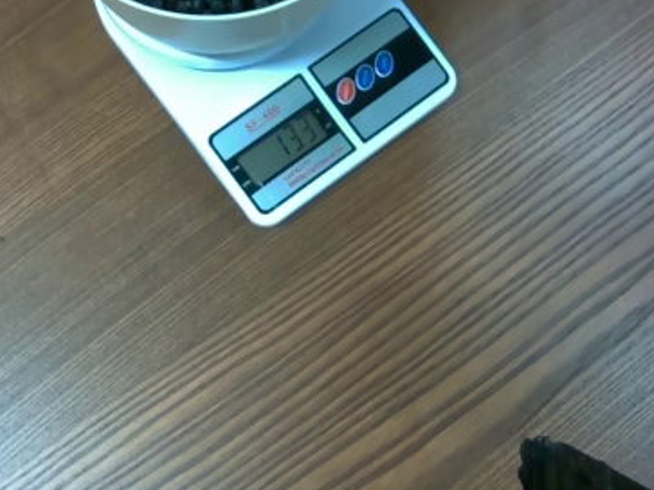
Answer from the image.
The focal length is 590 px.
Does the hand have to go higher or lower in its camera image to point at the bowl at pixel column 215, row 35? up
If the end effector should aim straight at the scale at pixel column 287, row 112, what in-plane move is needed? 1.3 centimeters to the right, then 0.0 centimeters up
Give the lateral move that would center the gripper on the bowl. 2.3 centimeters to the left
